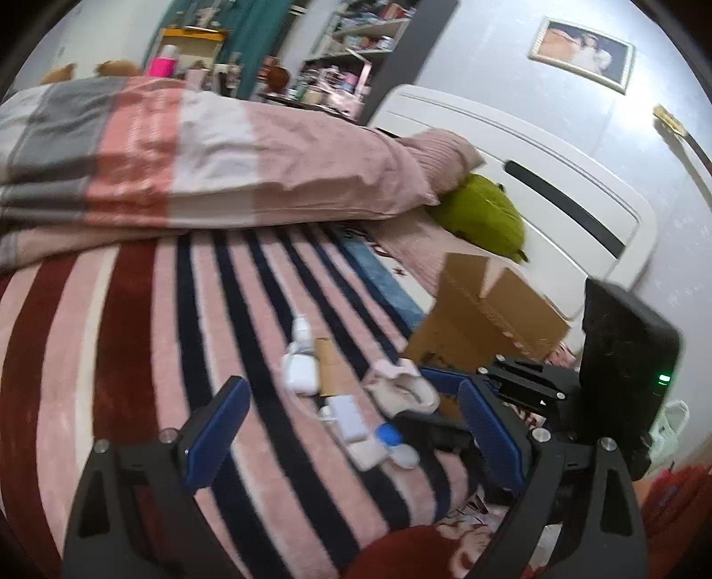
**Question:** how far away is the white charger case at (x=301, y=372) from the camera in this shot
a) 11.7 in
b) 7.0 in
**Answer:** a) 11.7 in

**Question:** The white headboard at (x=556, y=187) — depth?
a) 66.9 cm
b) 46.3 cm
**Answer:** a) 66.9 cm

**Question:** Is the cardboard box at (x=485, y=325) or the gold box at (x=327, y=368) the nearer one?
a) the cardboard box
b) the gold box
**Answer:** a) the cardboard box

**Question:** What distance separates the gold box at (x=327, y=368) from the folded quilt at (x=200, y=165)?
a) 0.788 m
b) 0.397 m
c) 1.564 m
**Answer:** b) 0.397 m

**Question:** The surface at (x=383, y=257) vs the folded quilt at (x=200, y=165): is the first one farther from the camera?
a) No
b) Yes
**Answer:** b) Yes

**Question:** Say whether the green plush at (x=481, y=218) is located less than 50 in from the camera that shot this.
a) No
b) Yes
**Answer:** b) Yes

